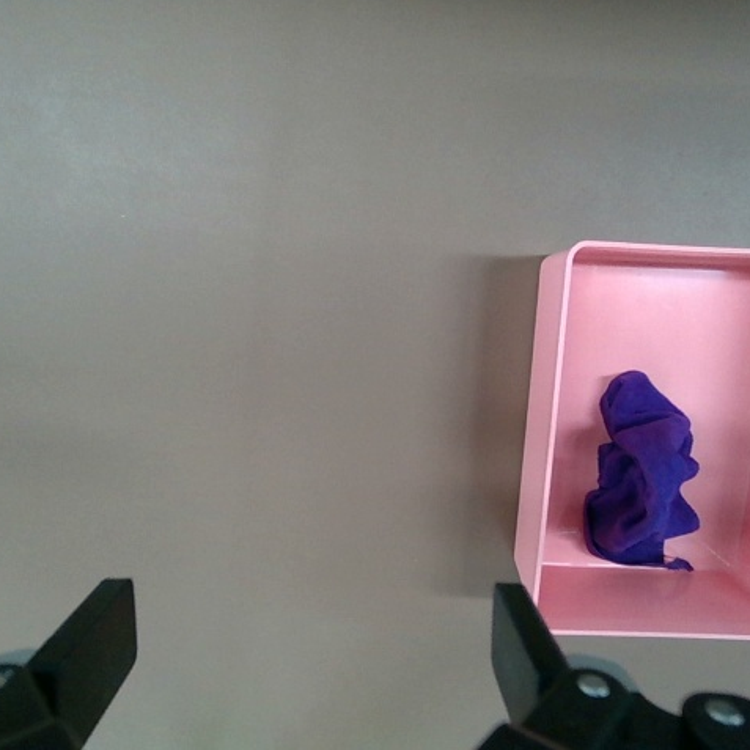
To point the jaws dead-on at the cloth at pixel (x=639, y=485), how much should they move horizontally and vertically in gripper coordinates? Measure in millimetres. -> right: 249, down: 73
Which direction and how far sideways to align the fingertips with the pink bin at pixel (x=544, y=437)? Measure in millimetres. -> right: 165
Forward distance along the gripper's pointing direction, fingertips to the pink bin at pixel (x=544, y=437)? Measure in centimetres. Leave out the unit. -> 33.3
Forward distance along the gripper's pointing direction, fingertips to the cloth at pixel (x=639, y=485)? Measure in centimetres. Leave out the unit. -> 34.0
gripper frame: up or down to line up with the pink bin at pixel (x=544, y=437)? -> down
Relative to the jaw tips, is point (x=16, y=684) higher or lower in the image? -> lower
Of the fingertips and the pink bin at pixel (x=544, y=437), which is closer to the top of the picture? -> the pink bin at pixel (x=544, y=437)
